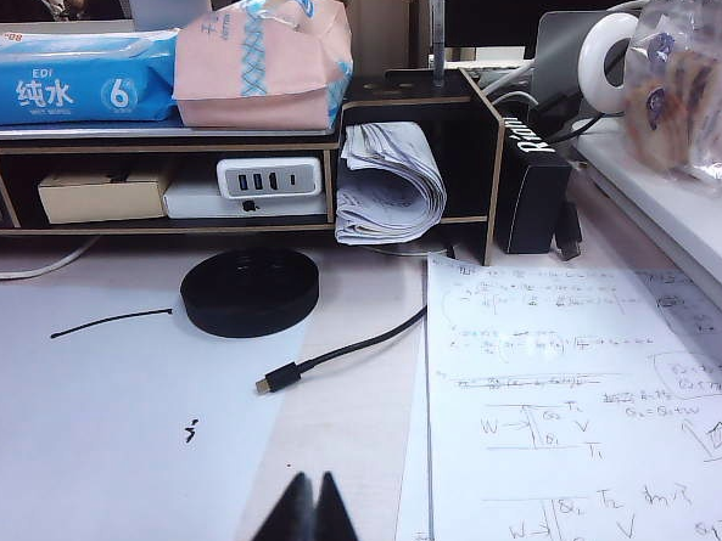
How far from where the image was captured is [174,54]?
0.41 meters

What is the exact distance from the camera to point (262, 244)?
49.1 cm

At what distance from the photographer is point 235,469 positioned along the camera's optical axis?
286mm

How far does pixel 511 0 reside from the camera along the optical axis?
68.4 cm

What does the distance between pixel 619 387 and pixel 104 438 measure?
0.29m

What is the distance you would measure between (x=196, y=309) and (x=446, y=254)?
0.679 ft

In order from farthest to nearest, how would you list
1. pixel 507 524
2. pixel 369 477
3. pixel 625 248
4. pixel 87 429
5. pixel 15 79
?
pixel 625 248 → pixel 15 79 → pixel 87 429 → pixel 369 477 → pixel 507 524

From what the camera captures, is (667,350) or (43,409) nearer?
(43,409)

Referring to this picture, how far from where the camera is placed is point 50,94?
392 millimetres

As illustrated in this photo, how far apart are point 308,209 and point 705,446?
30.5 centimetres

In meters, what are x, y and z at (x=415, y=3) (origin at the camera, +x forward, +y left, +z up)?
(0.560, -0.056, 0.271)

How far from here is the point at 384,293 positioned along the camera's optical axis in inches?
16.66

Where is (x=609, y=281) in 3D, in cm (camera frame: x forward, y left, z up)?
(42.9, -19.3, -0.8)

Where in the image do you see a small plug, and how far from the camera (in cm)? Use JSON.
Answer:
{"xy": [291, 373], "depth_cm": 33.5}

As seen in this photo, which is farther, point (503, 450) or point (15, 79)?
point (15, 79)

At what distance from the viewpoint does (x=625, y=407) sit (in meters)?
0.31

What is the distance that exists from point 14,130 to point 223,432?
0.27 m

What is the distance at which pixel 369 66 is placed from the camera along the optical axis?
1.921 feet
